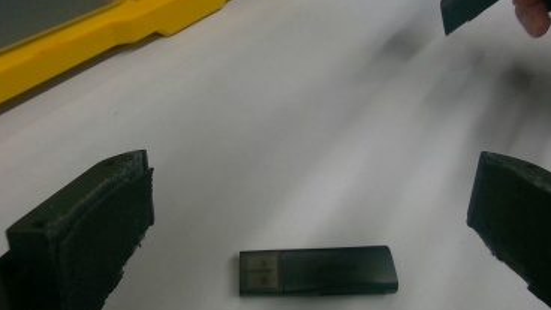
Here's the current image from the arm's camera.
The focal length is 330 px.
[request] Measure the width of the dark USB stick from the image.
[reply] 1.7 centimeters
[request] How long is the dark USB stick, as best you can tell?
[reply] 6.1 centimeters
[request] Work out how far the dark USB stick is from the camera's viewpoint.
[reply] 12.4 centimeters
